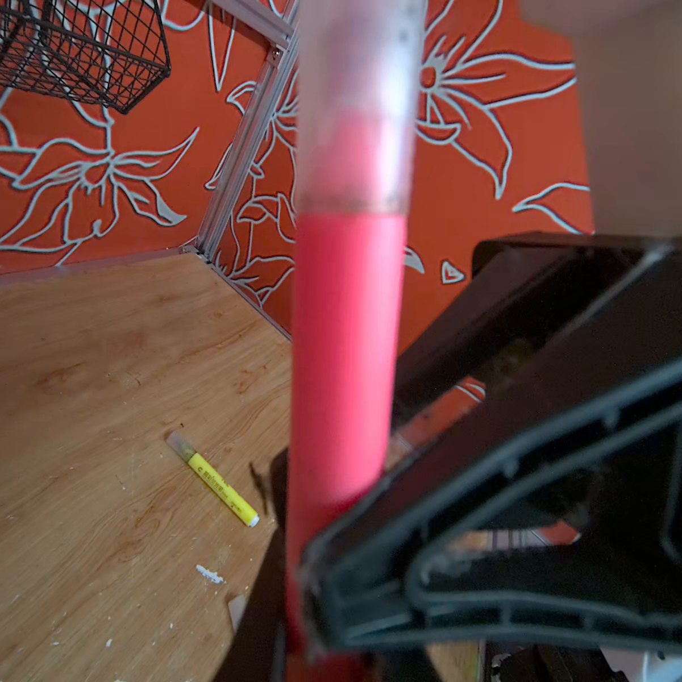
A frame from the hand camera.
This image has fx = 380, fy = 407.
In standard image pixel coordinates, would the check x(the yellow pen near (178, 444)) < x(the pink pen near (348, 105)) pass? yes
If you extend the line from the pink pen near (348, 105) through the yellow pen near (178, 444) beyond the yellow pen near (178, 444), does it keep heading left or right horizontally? left
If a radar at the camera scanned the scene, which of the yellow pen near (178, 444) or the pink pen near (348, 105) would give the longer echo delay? the yellow pen
